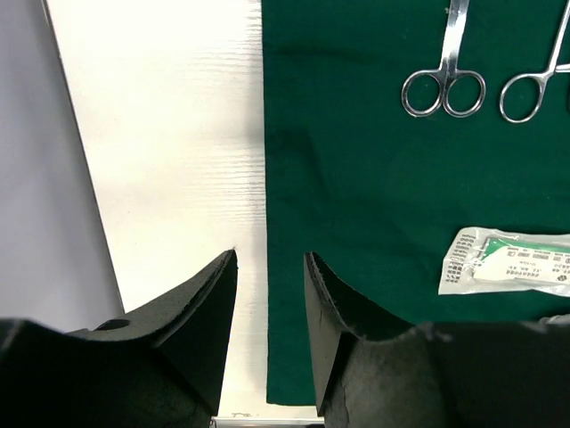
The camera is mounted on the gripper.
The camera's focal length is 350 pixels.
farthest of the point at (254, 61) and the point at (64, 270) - the point at (64, 270)
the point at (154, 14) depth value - 8.2 inches
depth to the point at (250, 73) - 8.6 inches
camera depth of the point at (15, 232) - 8.9 inches
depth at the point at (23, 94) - 8.8 inches
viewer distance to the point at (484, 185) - 9.6 inches
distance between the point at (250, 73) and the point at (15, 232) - 7.3 inches
